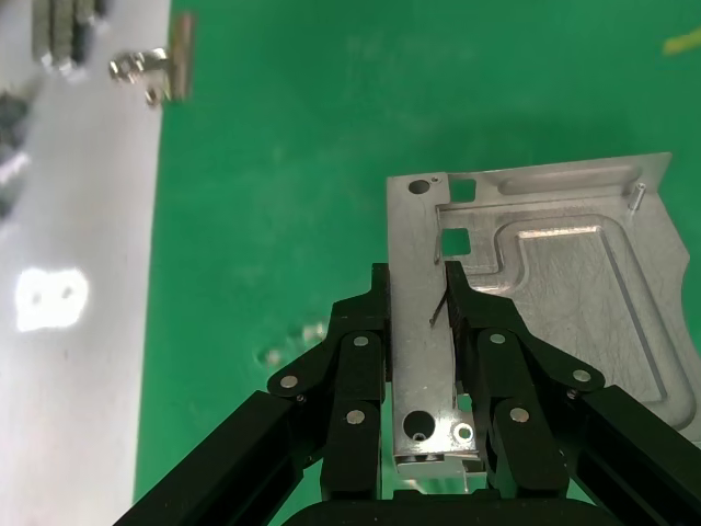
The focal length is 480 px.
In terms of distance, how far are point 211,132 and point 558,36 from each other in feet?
0.66

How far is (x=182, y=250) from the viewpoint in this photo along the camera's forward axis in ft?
0.90

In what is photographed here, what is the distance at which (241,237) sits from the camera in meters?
0.26

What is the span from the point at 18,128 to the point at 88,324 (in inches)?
11.10

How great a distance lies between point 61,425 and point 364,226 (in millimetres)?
349

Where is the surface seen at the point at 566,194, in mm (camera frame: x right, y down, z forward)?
(86, -27, 184)

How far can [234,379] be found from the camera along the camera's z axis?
235 mm

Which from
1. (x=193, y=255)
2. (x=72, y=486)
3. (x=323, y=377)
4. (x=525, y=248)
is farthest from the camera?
(x=72, y=486)

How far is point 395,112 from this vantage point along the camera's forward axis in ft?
0.83

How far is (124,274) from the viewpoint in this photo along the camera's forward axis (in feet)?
1.45

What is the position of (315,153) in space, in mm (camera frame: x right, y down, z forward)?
(-18, -59, 263)

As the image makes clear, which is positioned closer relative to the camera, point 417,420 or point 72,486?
point 417,420

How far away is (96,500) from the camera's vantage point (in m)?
0.38

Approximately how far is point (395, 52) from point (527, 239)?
0.14m

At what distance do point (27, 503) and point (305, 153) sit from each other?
0.38 m

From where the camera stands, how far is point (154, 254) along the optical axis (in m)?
0.28

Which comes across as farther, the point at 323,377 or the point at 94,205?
the point at 94,205

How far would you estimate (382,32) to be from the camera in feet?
0.90

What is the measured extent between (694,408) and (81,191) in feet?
1.74

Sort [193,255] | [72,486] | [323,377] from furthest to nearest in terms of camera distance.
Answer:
[72,486] → [193,255] → [323,377]

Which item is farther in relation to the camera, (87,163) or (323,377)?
(87,163)

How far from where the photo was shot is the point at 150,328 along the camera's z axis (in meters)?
0.27

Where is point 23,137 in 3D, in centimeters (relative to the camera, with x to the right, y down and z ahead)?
(-36.5, -14.1, 56.0)
